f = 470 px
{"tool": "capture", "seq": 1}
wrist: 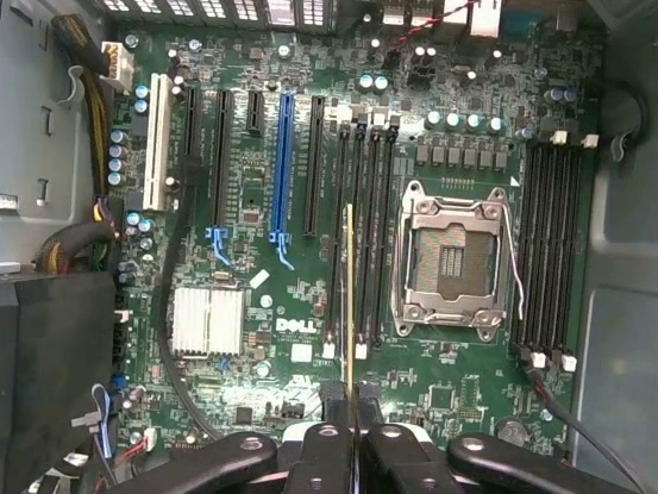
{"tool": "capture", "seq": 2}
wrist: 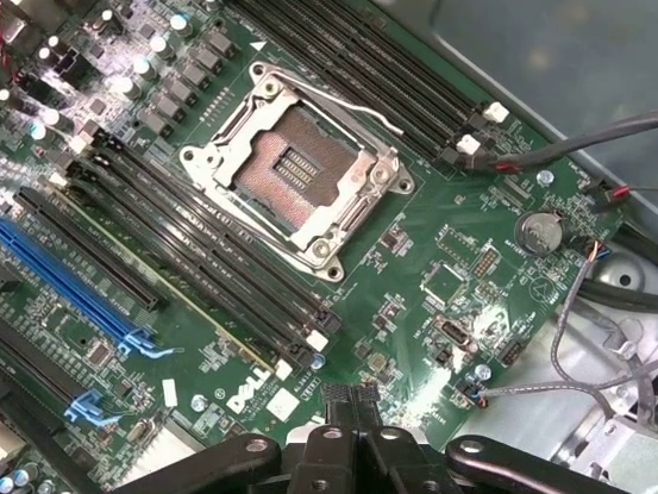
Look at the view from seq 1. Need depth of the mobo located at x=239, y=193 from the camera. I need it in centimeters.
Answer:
31.2 centimetres
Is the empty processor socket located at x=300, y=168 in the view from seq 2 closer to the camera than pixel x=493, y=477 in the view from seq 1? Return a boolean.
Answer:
False
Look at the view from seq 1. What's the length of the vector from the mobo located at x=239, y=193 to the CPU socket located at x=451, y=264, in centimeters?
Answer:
14.9 centimetres
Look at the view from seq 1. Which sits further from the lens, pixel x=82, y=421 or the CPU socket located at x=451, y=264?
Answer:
The CPU socket located at x=451, y=264
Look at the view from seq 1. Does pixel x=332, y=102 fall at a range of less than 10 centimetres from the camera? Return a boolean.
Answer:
False
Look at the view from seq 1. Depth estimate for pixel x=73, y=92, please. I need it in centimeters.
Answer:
25.9 centimetres
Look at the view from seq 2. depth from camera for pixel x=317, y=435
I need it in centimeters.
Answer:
10.7 centimetres
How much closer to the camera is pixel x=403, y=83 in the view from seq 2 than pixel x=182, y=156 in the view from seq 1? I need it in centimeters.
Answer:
5.2 centimetres
